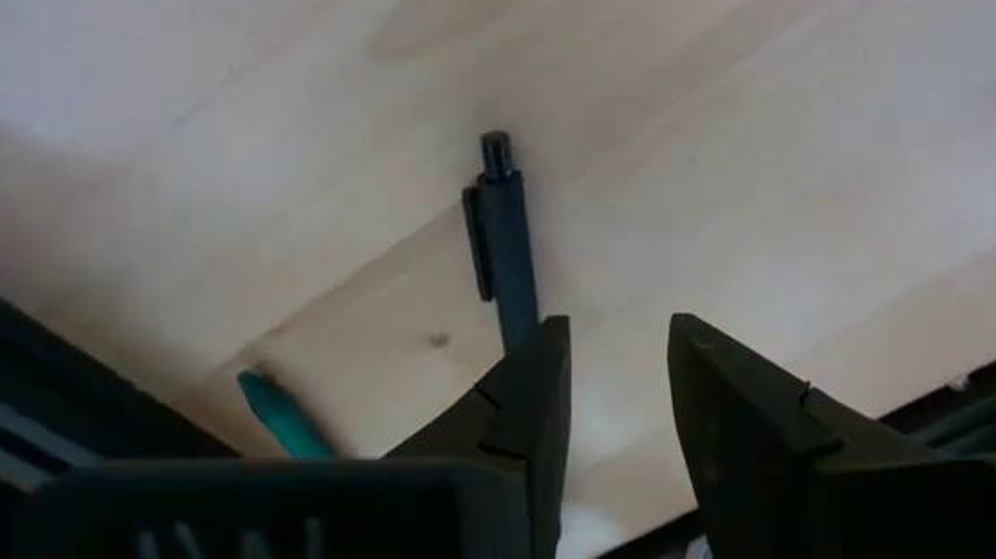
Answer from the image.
Prompt: Imagine arms parked at each side of the frame. Which arm, left or right, would need to stretch more to reach the green crayon?
Response: Right.

Prompt: Scanning the photo from its left edge to its right, does the centre come before or after the green crayon?
Response: After.

